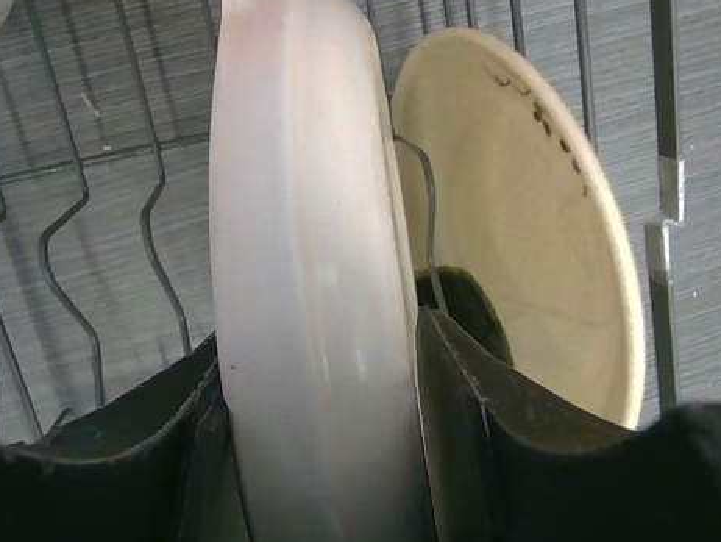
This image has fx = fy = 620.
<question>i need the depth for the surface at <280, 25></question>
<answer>The distance from the camera to the surface at <280, 25> comes out to 4.7 inches.</answer>
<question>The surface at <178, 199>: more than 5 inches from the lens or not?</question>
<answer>Yes</answer>
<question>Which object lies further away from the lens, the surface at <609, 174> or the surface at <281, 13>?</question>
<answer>When the surface at <609, 174> and the surface at <281, 13> are compared by camera distance, the farther is the surface at <609, 174>.</answer>
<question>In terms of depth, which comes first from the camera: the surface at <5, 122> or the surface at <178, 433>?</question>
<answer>The surface at <5, 122> and the surface at <178, 433> differ in depth, and the closer of them is the surface at <178, 433>.</answer>
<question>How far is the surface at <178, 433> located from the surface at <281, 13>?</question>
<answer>The estimated distance from the surface at <281, 13> to the surface at <178, 433> is 3.4 inches.</answer>
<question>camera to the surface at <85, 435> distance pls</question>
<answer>The depth of the surface at <85, 435> is 2.8 inches.</answer>
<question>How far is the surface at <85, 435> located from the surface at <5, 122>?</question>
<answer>A string stretched from the surface at <85, 435> to the surface at <5, 122> would measure 8.4 inches.</answer>
